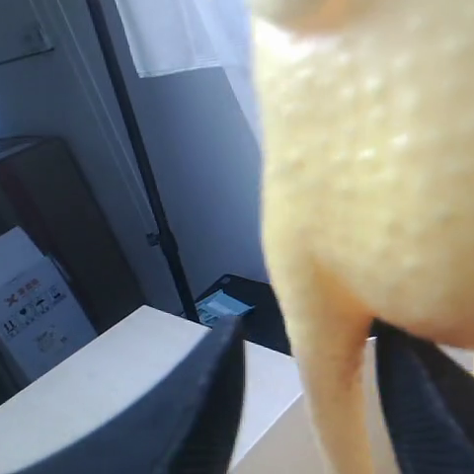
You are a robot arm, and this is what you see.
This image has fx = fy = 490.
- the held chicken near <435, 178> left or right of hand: Right
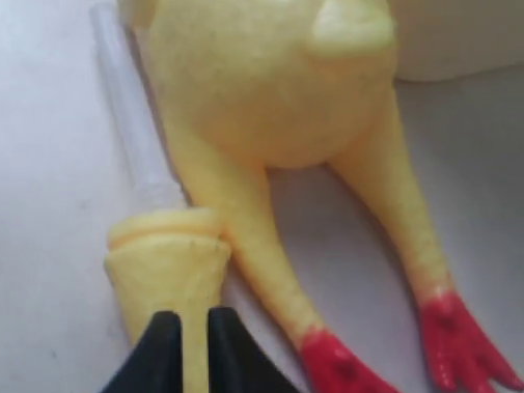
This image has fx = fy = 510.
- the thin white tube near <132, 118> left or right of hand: Left
